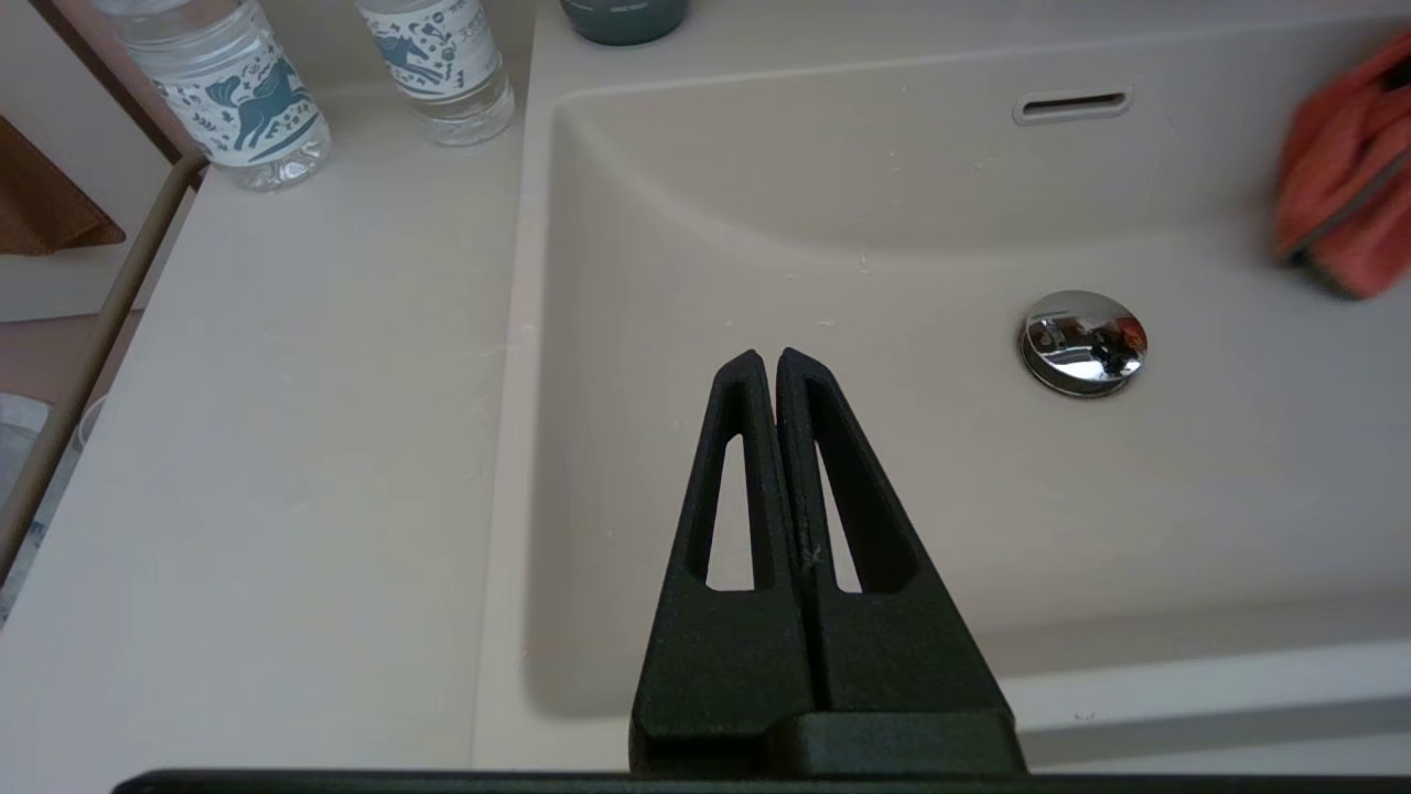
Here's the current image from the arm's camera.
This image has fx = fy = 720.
Width of the drain plug please. Answer in cm.
Answer: Best guess: 5.6 centimeters.
What is the Euclidean distance between the drain plug and the towel? Answer in cm.
Answer: It's about 12.5 centimeters.
